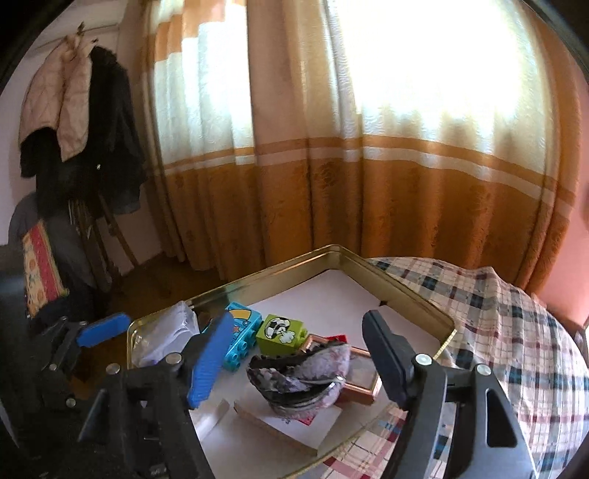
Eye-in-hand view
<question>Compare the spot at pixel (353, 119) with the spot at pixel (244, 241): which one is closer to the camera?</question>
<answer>The spot at pixel (353, 119).</answer>
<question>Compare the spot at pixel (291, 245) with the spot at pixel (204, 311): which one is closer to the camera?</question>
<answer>The spot at pixel (204, 311).</answer>
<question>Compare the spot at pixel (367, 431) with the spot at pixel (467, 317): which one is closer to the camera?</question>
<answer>The spot at pixel (367, 431).</answer>
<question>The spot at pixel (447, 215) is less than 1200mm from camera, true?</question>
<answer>Yes.</answer>
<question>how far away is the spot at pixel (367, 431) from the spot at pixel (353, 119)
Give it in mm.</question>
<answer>Roughly 622mm.</answer>
